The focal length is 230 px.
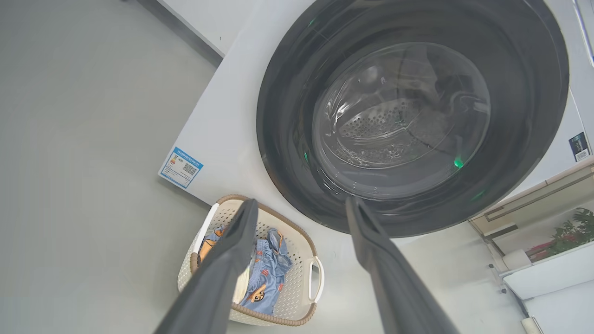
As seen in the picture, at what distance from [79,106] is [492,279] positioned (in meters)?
3.850

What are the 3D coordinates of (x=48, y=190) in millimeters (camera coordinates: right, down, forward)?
(-444, 21, 385)

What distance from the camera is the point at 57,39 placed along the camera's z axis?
0.550 m

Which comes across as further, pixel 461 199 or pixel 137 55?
pixel 137 55

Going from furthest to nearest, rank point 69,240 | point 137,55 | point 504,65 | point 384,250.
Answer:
point 137,55, point 69,240, point 504,65, point 384,250

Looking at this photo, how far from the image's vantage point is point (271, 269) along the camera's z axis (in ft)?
1.733

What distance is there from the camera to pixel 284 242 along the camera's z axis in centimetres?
58.0

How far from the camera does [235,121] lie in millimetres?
412

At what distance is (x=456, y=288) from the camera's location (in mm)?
1564

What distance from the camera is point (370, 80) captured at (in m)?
0.384

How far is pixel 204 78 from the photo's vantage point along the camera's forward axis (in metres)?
0.916

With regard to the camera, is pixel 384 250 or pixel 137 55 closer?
pixel 384 250

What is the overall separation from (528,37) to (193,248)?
21.71 inches

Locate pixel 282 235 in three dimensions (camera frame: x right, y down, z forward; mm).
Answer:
(-36, 144, 576)

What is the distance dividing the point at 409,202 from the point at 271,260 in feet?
1.091

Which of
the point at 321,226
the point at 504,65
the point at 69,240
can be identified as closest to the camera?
the point at 504,65

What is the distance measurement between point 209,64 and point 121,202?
2.513ft

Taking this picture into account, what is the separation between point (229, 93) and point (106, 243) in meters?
0.355

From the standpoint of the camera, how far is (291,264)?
579 mm

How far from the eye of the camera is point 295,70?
0.331 m

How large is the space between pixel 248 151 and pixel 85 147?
357 millimetres

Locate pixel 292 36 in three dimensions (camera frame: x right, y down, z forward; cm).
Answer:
(-0.6, -19.1, 30.1)

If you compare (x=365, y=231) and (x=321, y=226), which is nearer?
(x=365, y=231)
